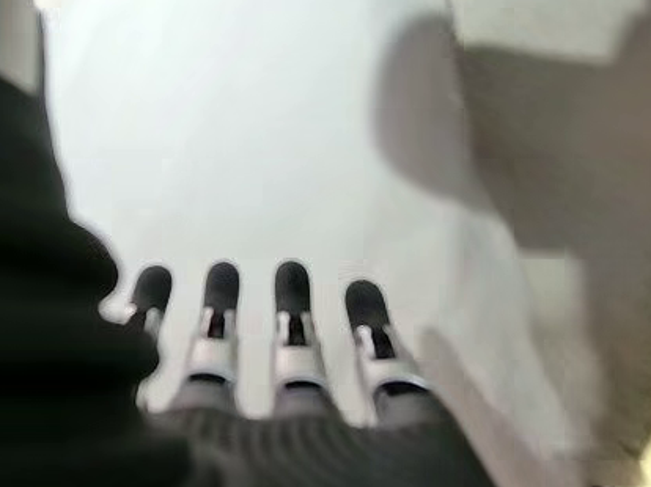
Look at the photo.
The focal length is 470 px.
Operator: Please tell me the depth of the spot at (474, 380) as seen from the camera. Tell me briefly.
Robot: 357 mm, roughly.
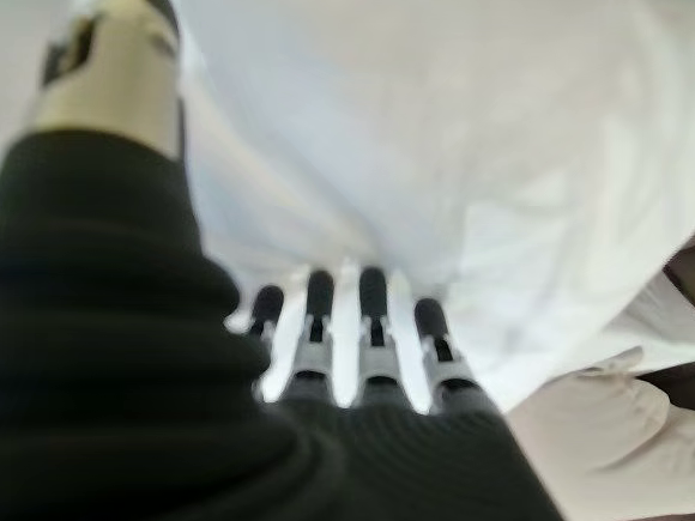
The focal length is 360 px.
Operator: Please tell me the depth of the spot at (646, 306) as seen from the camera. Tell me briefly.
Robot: 493 mm, roughly.
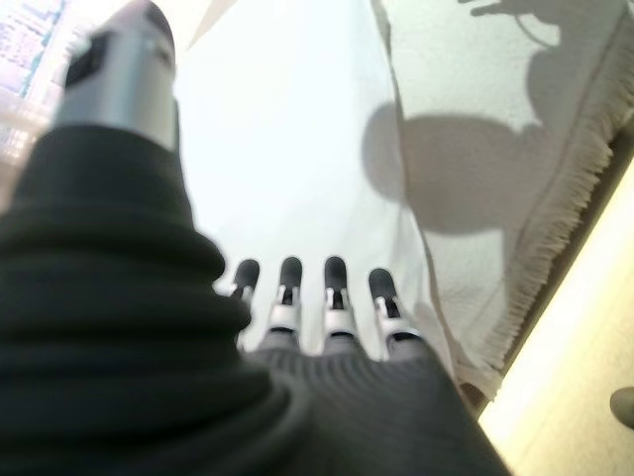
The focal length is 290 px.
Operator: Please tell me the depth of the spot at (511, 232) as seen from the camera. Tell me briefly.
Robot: 354 mm, roughly.
